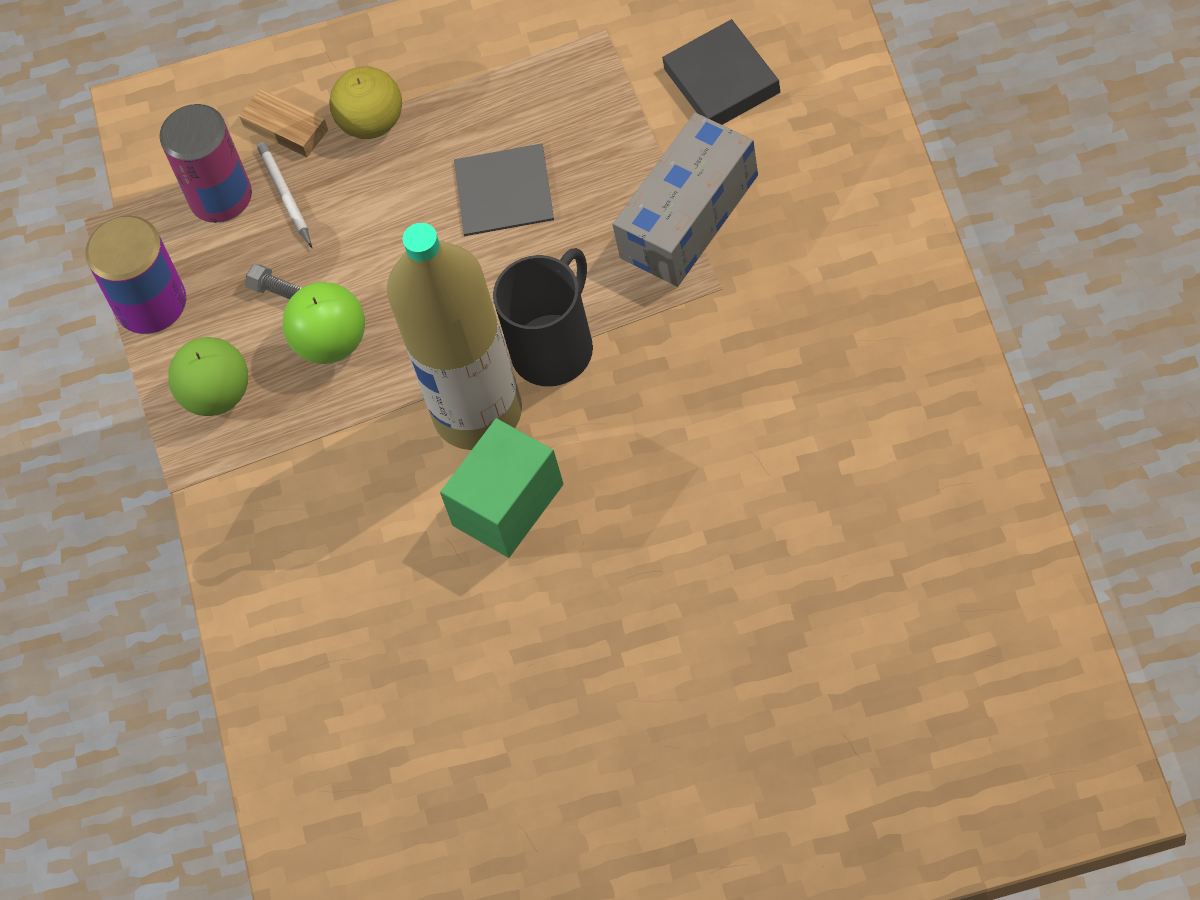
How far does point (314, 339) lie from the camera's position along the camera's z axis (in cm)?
273.6

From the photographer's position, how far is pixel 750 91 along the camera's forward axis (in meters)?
2.856

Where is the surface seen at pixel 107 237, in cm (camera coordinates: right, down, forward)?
(-47.7, -20.6, 276.1)

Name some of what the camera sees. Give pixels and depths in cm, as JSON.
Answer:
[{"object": "mug", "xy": [545, 317], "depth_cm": 278.2}, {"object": "can", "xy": [206, 163], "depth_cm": 279.3}]

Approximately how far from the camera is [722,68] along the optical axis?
2.873 meters

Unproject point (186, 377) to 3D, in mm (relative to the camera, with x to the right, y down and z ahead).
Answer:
(-395, -69, 2727)

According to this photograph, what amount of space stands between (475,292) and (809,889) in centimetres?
60.0

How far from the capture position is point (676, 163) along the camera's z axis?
2.776 m

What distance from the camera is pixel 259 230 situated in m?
2.877

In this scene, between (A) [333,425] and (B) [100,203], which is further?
(B) [100,203]

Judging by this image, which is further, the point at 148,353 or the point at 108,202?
the point at 108,202

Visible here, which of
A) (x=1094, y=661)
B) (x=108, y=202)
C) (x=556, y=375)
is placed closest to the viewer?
(x=1094, y=661)

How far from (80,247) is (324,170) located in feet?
3.576

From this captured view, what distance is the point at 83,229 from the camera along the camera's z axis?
3.916 metres

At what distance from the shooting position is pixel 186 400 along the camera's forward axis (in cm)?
273.6

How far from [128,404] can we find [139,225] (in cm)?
103.9

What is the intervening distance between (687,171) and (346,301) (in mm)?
354

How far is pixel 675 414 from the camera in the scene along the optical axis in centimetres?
271.9
